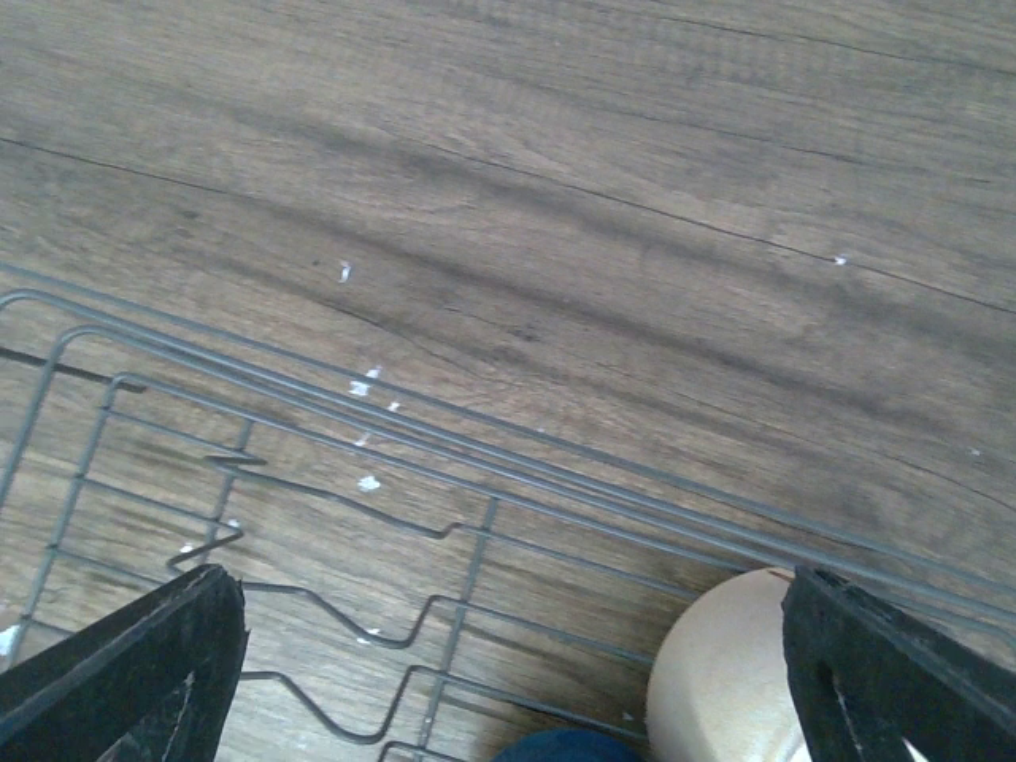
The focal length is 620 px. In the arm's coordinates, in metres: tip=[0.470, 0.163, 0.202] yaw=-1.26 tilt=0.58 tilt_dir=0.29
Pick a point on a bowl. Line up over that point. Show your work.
Bowl: pixel (723, 683)
Where the gripper would land: (509, 517)
Error right in the image: about 0.072 m
Error up in the image: about -0.050 m
Image right, in the arm's axes = (cos(yaw), sin(yaw)) = (cos(-1.26), sin(-1.26)) = (0.306, -0.952)
Image up, in the arm's axes = (-sin(yaw), cos(yaw)) = (0.952, 0.306)
Move = error right * image right + error up * image up = 0.072 * (0.306, -0.952) + (-0.050) * (0.952, 0.306) = (-0.026, -0.084) m
Goal = tip + move = (0.470, 0.163) + (-0.026, -0.084) = (0.444, 0.079) m
Length of the move = sqrt((-0.026)^2 + (-0.084)^2) = 0.088 m
Lined up to begin with (within 0.02 m)? 0.088 >= 0.02, so no
